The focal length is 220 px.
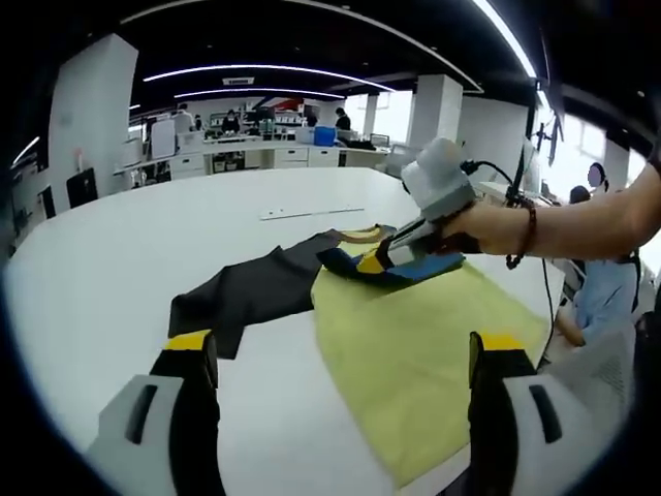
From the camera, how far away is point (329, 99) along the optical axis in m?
6.22

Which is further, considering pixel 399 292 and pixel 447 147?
pixel 399 292

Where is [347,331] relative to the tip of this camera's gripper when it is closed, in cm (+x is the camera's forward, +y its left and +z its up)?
(12.1, -1.1, -5.5)

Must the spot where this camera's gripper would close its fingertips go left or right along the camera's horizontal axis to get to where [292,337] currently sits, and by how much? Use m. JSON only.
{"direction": "left", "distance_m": 0.052}

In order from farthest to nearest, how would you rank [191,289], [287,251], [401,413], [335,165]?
[335,165]
[287,251]
[191,289]
[401,413]

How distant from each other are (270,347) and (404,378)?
15.1 centimetres

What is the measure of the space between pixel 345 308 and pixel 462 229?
17.3 centimetres

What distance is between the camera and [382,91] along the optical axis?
5454 mm

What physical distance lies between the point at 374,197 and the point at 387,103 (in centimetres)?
629.9

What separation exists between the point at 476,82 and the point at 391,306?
5421mm

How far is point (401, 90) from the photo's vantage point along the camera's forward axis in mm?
4970

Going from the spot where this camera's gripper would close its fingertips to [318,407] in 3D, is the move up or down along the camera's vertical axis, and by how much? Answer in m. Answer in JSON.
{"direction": "down", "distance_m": 0.104}

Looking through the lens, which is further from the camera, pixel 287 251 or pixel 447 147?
pixel 287 251

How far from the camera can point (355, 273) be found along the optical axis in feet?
1.08

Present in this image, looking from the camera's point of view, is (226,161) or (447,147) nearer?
(447,147)

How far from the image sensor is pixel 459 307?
298 millimetres

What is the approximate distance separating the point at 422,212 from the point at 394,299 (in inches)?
5.68

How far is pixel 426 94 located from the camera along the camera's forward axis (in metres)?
3.70

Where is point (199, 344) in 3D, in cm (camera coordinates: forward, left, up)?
(7.6, 6.4, -4.7)

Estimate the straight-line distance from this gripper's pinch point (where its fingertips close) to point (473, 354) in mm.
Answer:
80

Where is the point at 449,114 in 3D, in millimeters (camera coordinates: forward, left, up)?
(3695, -2372, 2782)

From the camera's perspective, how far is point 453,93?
3.48 metres

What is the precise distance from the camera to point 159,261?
30.0cm

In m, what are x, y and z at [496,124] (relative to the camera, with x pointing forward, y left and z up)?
(3.479, -3.566, 2.699)

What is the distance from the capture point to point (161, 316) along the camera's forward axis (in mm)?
207

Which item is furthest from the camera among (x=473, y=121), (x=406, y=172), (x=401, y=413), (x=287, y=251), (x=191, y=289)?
(x=473, y=121)

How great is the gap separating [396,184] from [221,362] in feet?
3.21
